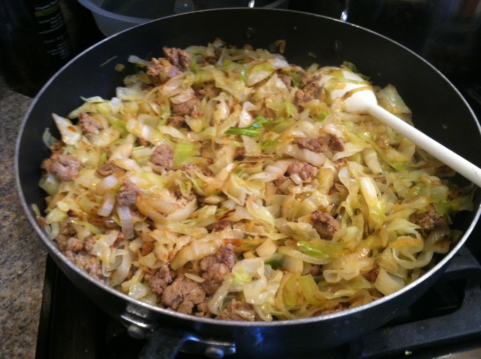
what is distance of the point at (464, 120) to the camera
41.3 cm
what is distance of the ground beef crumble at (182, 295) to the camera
35.5 cm
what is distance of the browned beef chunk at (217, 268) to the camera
35.6 cm
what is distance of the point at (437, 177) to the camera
41.7 cm
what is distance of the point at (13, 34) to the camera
46.9 cm
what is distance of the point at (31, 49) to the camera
48.6 cm
